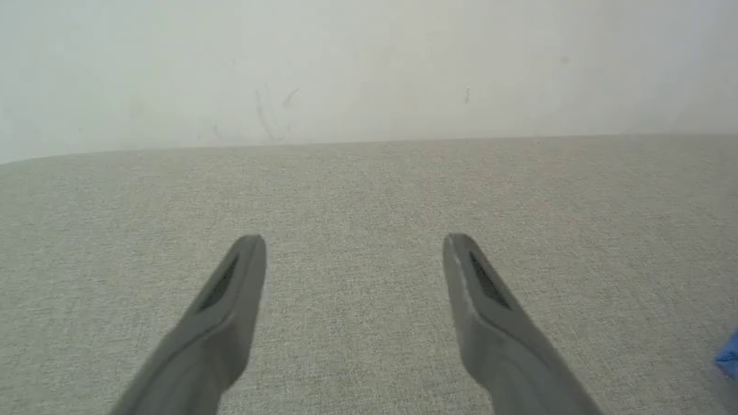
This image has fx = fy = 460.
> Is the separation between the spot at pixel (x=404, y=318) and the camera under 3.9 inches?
No.
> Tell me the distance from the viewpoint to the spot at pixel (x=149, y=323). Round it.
9 inches.
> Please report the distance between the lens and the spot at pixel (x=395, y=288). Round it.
Somewhere near 10 inches.
